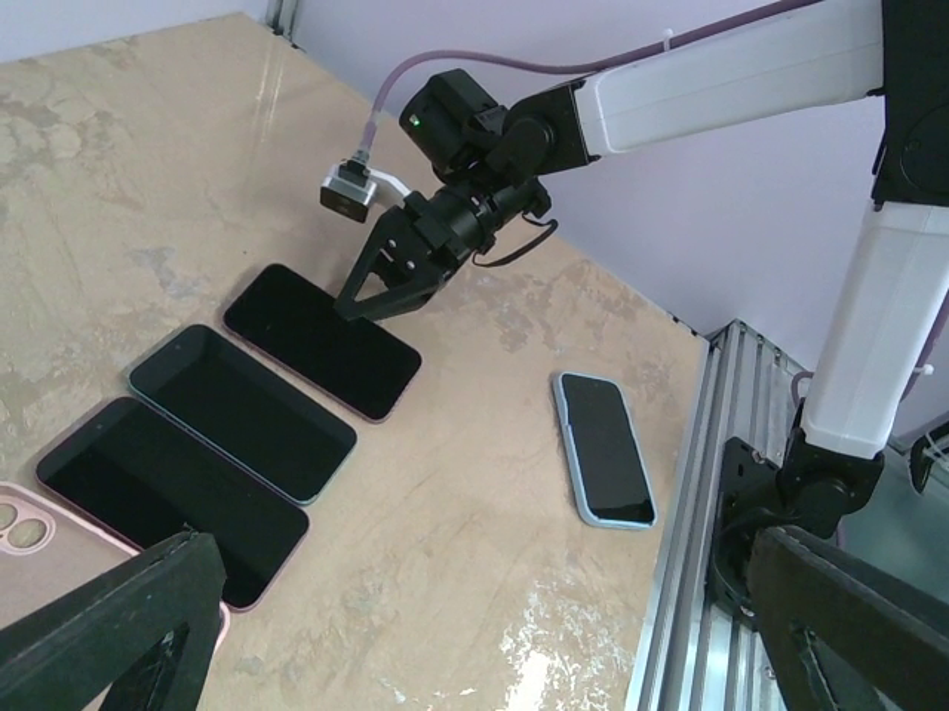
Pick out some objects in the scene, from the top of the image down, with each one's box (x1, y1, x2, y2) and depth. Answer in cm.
1. black smartphone: [224, 264, 421, 422]; 45.6 cm
2. black smartphone: [129, 324, 356, 505]; 39.3 cm
3. light blue smartphone: [553, 372, 657, 529]; 50.7 cm
4. black smartphone: [37, 397, 308, 609]; 34.0 cm
5. pink smartphone: [0, 481, 230, 650]; 30.3 cm

